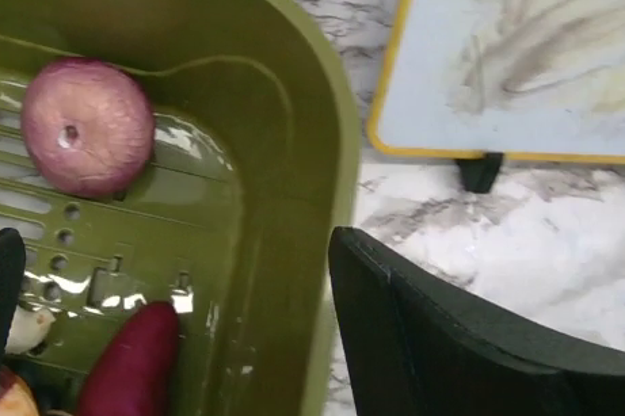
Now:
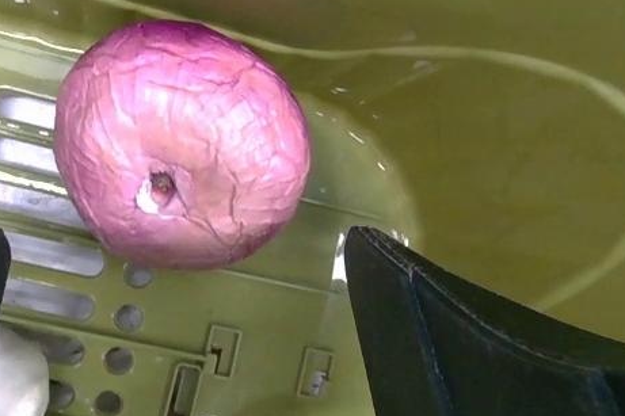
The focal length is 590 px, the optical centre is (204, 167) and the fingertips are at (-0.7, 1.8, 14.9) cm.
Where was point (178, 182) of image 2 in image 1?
[78, 130]
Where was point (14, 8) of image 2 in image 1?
[4, 62]
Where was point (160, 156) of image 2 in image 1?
[69, 117]
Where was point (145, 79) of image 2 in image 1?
[61, 79]
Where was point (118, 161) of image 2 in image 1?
[49, 121]
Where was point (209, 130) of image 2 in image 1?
[92, 102]
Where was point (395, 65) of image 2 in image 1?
[193, 75]
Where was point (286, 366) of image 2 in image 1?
[162, 268]
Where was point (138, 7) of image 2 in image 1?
[64, 53]
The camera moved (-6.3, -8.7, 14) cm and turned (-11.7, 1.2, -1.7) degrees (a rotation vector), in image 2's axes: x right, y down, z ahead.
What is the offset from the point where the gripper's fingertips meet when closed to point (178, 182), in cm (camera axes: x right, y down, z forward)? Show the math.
Match in image 1: (78, 130)
Lens distortion: small
With the camera's turn undone = (78, 130) rotated by (11.7, -1.2, 1.7) degrees = (63, 1)
Shift in y = 1 − 182 = -181 px
Pixels from centre = 1 − 167 = -166 px
Depth = (focal length × move down − pixels from centre × move ahead) / shift = (590 × (-8.7) − (-166) × 14) / (-181) = (-5133 − (-2324)) / (-181) = -2809 / (-181) = 15.5 cm
Right of the camera = (x − centre x) × depth / focal length = (178 − 204) × 15.5 / 590 = -0.7 cm
Down from the camera = (y − centre y) × depth / focal length = (182 − 167) × 15.5 / 590 = 0.4 cm
From the fingertips = (right, down, depth) − fingertips = (-0.7, 0.4, 15.5) − (-0.7, 1.8, 14.9) = (0.0, -1.4, 0.6) cm
If I closed now, would that point be between the fingertips? maybe
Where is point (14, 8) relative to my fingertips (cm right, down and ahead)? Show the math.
Match in image 1: (4, 62)
Lens distortion: small
With the camera's turn undone = (4, 62) rotated by (11.7, -1.2, 1.7) degrees = (-17, -77)
Shift in y = -77 − 8 = -85 px
Pixels from centre = -77 − 167 = -244 px
Depth = (focal length × move down − pixels from centre × move ahead) / shift = (590 × (-8.7) − (-244) × 14) / (-85) = (-5133 − (-3416)) / (-85) = -1717 / (-85) = 20.2 cm
Right of the camera = (x − centre x) × depth / focal length = (14 − 204) × 20.2 / 590 = -6.5 cm
Down from the camera = (y − centre y) × depth / focal length = (8 − 167) × 20.2 / 590 = -5.4 cm
From the fingertips = (right, down, depth) − fingertips = (-6.5, -5.4, 20.2) − (-0.7, 1.8, 14.9) = (-5.8, -7.2, 5.3) cm
If I closed now, would that point be between the fingertips? no
